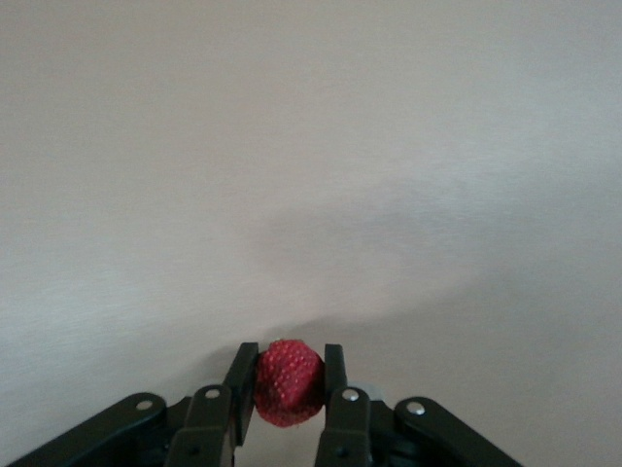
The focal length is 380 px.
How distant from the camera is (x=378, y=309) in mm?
189

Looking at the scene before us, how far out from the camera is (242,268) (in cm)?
18.3

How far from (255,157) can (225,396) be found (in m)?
0.115

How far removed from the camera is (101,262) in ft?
0.576

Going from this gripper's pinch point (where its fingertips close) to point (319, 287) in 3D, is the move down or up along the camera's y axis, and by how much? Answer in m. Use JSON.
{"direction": "up", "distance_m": 0.038}

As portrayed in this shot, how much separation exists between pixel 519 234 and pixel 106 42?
23.4 cm

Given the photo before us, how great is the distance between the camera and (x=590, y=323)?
0.661 ft

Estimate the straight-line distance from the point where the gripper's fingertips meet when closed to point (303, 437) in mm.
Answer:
37

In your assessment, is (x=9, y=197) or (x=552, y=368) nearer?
(x=9, y=197)

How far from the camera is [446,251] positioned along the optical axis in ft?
0.643

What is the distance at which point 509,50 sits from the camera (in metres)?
0.211

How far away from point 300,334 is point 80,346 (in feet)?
0.333

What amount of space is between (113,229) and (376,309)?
13.3 cm

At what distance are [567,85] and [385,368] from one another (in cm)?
18.9

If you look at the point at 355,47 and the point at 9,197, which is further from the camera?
the point at 355,47

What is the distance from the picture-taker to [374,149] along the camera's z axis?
0.196 metres

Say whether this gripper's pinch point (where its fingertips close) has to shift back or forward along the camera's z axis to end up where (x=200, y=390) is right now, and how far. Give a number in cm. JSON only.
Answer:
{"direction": "back", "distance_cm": 4.4}

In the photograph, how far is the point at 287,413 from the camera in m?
0.138

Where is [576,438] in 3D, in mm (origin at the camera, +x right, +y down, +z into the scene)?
(137, 104, 195)

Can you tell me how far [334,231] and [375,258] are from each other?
2.5 cm

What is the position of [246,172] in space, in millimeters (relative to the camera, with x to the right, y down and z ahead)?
(-34, -32, 187)

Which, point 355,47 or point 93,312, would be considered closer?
point 93,312

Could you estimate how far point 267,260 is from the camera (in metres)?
0.185

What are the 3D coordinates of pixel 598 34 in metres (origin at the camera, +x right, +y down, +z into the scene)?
(0.166, -0.118, 0.218)

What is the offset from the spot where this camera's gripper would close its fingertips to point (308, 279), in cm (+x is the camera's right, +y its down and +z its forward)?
(0.8, -4.2, 2.2)
